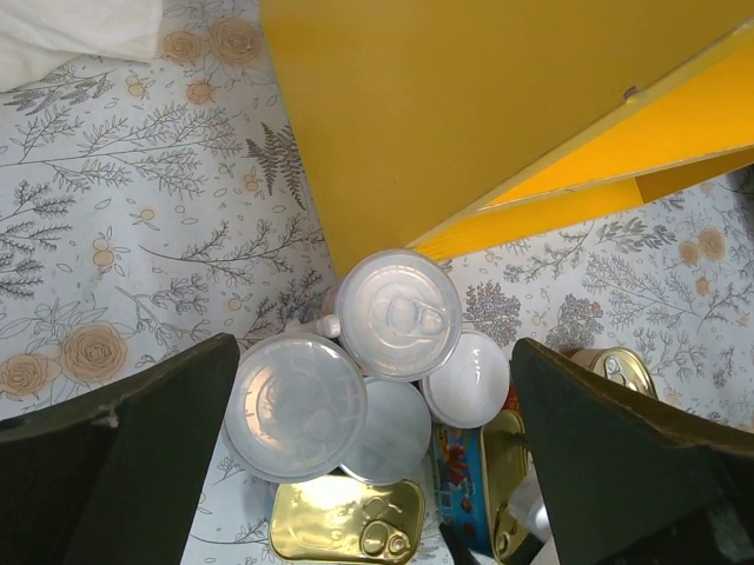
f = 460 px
how far sideways is the steel can @ x=480, y=464 from the tool tip
Answer: Roughly 7.3cm right for the steel can @ x=480, y=464.
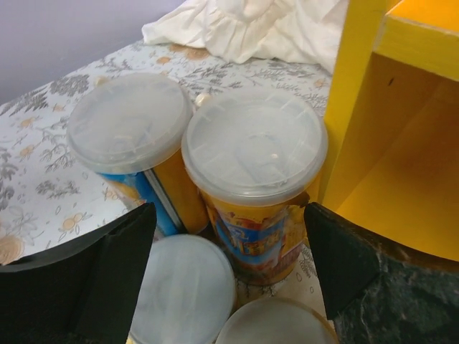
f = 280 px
how far sideways is the yellow can @ x=254, y=143 from the tool tip
Answer: Roughly 1.0cm right for the yellow can @ x=254, y=143.
